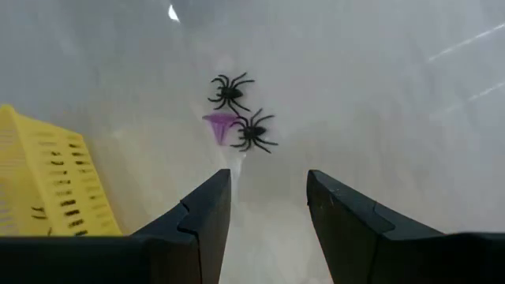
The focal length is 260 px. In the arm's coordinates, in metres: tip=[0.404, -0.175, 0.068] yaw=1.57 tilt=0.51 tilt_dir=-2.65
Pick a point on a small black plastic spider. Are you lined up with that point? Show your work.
Small black plastic spider: at (251, 130)
Going straight down, the gripper lands at: (291, 176)
Offset right in the picture ≈ -0.026 m
Offset up in the picture ≈ 0.031 m
Picture right, in the arm's axes = (cos(yaw), sin(yaw)) = (cos(1.57), sin(1.57)) = (0.001, 1.000)
Picture up, in the arm's axes = (-sin(yaw), cos(yaw)) = (-1.000, 0.001)
Move = offset right · picture right + offset up · picture up = -0.026 · (0.001, 1.000) + 0.031 · (-1.000, 0.001) = (-0.031, -0.026) m
Target = tip + move = (0.404, -0.175) + (-0.031, -0.026) = (0.373, -0.201) m
Length of the move = √((-0.031)² + (-0.026)²) = 0.040 m
Lined up (within 0.02 m)? 0.040 ≥ 0.02, so no
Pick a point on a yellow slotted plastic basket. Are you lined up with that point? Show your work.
Yellow slotted plastic basket: at (53, 198)
Going straight down, the gripper lands at: (291, 176)
Offset right in the picture ≈ -0.140 m
Offset up in the picture ≈ -0.013 m
Picture right, in the arm's axes = (cos(yaw), sin(yaw)) = (cos(1.57), sin(1.57)) = (0.001, 1.000)
Picture up, in the arm's axes = (-sin(yaw), cos(yaw)) = (-1.000, 0.001)
Move = offset right · picture right + offset up · picture up = -0.140 · (0.001, 1.000) + (-0.013) · (-1.000, 0.001) = (0.013, -0.140) m
Target = tip + move = (0.404, -0.175) + (0.013, -0.140) = (0.417, -0.315) m
Length of the move = √(0.013² + (-0.140)²) = 0.141 m
Lined up (within 0.02 m)? 0.141 ≥ 0.02, so no
